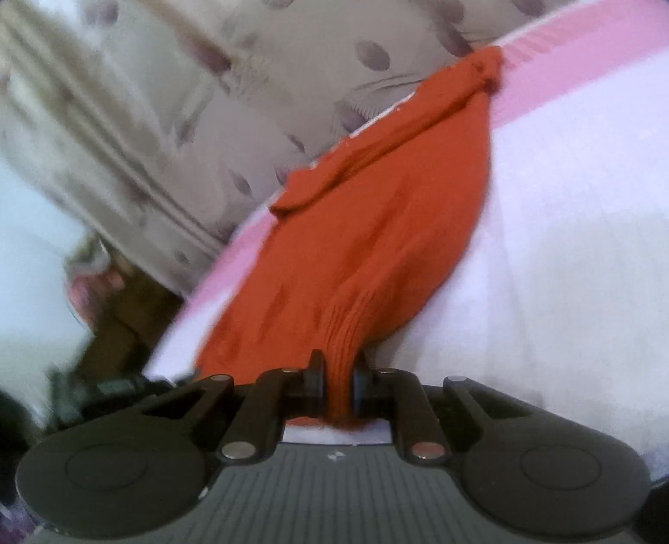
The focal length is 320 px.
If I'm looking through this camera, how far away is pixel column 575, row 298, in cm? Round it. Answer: Depth: 10 cm.
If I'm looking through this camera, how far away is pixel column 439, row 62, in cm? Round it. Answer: Depth: 48 cm.
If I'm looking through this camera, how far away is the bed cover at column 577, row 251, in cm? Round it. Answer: Depth: 11 cm.
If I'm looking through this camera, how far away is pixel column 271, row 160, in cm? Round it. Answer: Depth: 75 cm.
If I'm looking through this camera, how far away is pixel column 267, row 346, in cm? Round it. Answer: Depth: 22 cm.
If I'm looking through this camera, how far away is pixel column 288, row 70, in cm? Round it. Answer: Depth: 57 cm.
